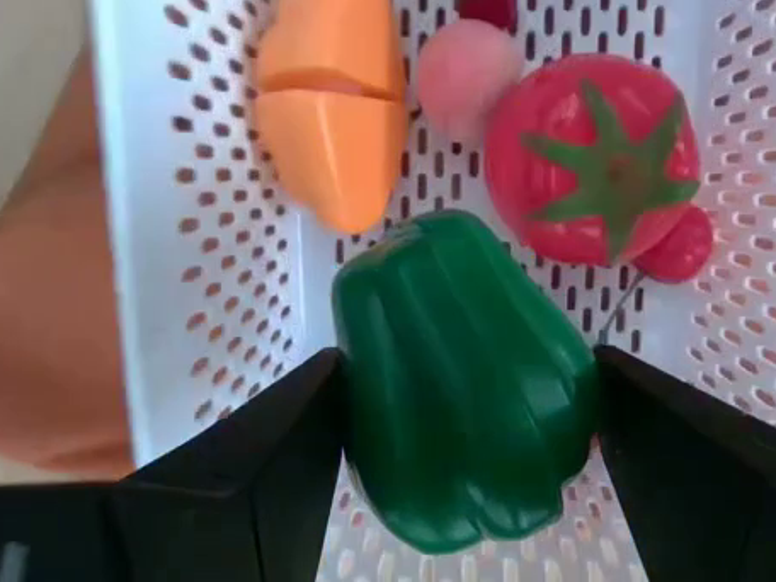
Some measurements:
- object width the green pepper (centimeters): 4
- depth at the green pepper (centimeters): 8
